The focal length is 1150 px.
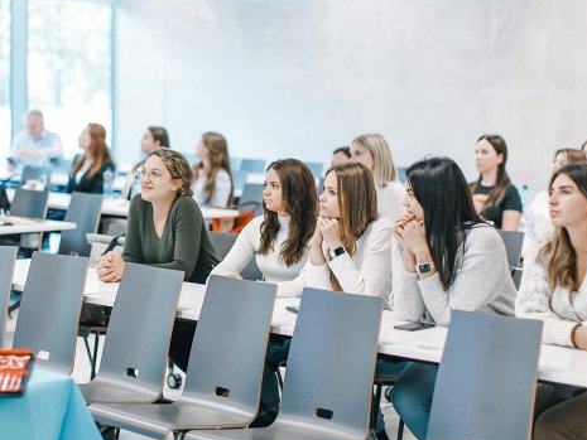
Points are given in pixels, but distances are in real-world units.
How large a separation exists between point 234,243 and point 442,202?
155cm

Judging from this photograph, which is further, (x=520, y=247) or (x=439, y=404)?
(x=520, y=247)

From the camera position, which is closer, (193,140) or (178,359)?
(178,359)

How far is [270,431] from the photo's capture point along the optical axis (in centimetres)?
392

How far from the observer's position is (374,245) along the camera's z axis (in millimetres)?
4754

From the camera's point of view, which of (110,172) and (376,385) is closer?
(376,385)

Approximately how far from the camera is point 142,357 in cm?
446

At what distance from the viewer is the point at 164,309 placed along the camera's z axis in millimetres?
4413

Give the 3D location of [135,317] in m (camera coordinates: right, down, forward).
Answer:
(-0.62, 0.38, 4.52)

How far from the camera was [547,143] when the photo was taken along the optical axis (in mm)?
10821

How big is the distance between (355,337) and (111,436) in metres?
1.90

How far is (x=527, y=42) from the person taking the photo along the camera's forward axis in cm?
1091

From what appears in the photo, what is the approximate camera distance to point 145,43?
1426cm

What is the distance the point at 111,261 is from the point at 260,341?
1.36 m

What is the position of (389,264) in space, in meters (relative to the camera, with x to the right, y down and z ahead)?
(0.39, 0.18, 4.75)

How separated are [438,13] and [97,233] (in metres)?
4.96

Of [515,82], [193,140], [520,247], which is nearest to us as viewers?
[520,247]

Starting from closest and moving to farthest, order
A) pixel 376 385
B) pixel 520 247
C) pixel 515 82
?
pixel 376 385, pixel 520 247, pixel 515 82

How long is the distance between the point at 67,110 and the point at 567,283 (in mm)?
10883

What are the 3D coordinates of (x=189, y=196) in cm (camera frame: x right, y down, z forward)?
(-50, -12, 554)

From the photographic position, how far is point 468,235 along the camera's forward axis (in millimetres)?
4339

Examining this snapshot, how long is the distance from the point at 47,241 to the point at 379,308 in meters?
8.18

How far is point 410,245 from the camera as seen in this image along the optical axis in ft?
14.2
